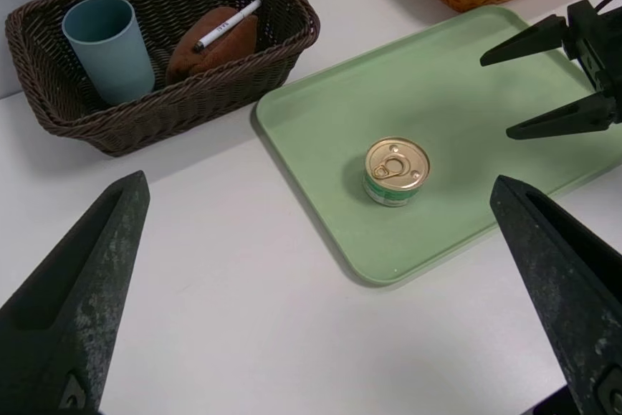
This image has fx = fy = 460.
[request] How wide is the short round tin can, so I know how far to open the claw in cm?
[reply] Roughly 6.2cm.
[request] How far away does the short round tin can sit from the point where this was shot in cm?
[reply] The depth is 45.9cm.
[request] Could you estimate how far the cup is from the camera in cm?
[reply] Estimated at 45.7cm.
